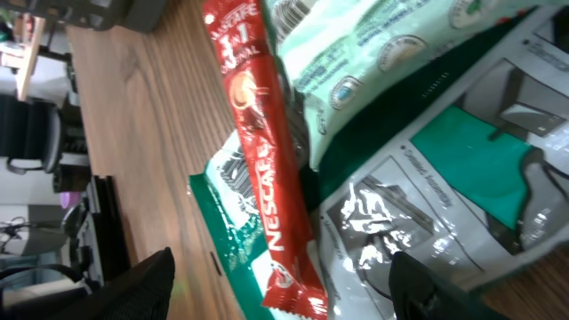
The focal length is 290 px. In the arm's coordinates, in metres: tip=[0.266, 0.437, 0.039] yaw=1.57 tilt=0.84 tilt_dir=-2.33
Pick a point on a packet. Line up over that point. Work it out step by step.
Packet: at (295, 294)
Spot straight below the gripper: (333, 249)
Gap right in the picture ≈ -0.014 m
Gap up in the picture ≈ -0.020 m
Picture right, in the arm's axes = (cos(yaw), sin(yaw)) = (cos(1.57), sin(1.57)) = (0.001, 1.000)
Picture up, in the arm's axes = (-sin(yaw), cos(yaw)) = (-1.000, 0.001)
Move = gap right * picture right + gap up * picture up = -0.014 * (0.001, 1.000) + (-0.020) * (-1.000, 0.001) = (0.020, -0.014) m
New position = tip + move = (0.266, 0.437) + (0.020, -0.014) = (0.286, 0.423) m
Length of the move = sqrt(0.020^2 + (-0.014)^2) = 0.024 m
Lined up already (within 0.02 m)? 0.024 >= 0.02, so no
